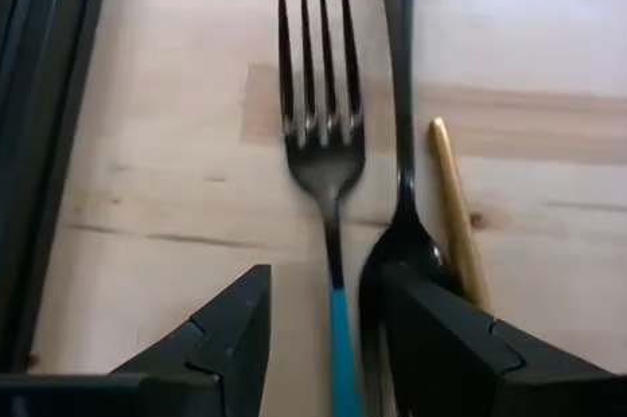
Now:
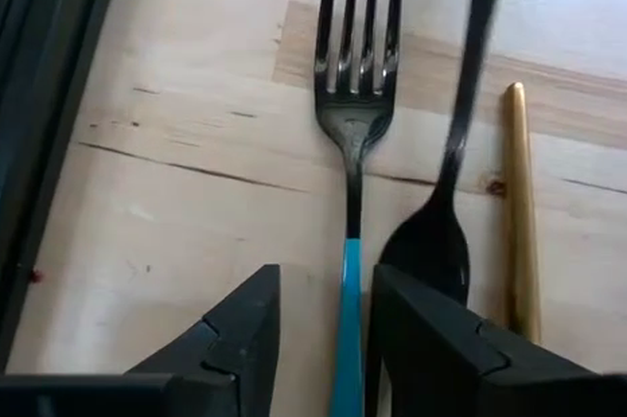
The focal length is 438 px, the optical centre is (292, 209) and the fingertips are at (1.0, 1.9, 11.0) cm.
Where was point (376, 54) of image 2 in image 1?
[341, 105]
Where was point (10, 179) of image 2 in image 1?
[1, 251]
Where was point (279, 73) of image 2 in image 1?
[247, 135]
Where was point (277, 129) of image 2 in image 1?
[253, 190]
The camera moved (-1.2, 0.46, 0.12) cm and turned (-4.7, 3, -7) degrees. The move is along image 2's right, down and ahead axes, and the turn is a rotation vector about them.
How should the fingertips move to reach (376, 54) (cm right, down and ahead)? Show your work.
Match in image 1: (341, 105)
Lens distortion: small
Without the rotation = (341, 105) rotated by (4.7, -3, 7) degrees = (333, 72)
Disparity in x = 333 − 376 = -43 px
Pixels from centre = 333 − 292 = 41 px
Depth = (focal length × move right − pixels from centre × move ahead) ÷ disparity = (438 × (-1.2) − 41 × 0.12) ÷ (-43) = (-525.6 − 4.92) ÷ (-43) = -530.52 ÷ (-43) = 12.3 cm
Right of the camera = (x − centre x) × depth ÷ focal length = (376 − 292) × 12.3 ÷ 438 = 2.4 cm
Down from the camera = (y − centre y) × depth ÷ focal length = (54 − 209) × 12.3 ÷ 438 = -4.4 cm
From the fingertips = (right, down, depth) − fingertips = (2.4, -4.4, 12.3) − (1.0, 1.9, 11.0) = (1.4, -6.3, 1.3) cm
Between the fingers? no
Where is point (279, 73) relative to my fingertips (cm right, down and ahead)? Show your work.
Match in image 1: (247, 135)
Lens distortion: small
Without the rotation = (247, 135) rotated by (4.7, -3, 7) degrees = (235, 90)
Disparity in x = 235 − 279 = -44 px
Pixels from centre = 235 − 292 = -57 px
Depth = (focal length × move right − pixels from centre × move ahead) ÷ disparity = (438 × (-1.2) − (-57) × 0.12) ÷ (-44) = (-525.6 − (-6.84)) ÷ (-44) = -518.76 ÷ (-44) = 11.8 cm
Right of the camera = (x − centre x) × depth ÷ focal length = (279 − 292) × 11.8 ÷ 438 = -0.4 cm
Down from the camera = (y − centre y) × depth ÷ focal length = (73 − 209) × 11.8 ÷ 438 = -3.7 cm
From the fingertips = (right, down, depth) − fingertips = (-0.4, -3.7, 11.8) − (1.0, 1.9, 11.0) = (-1.4, -5.6, 0.8) cm
Between the fingers? no
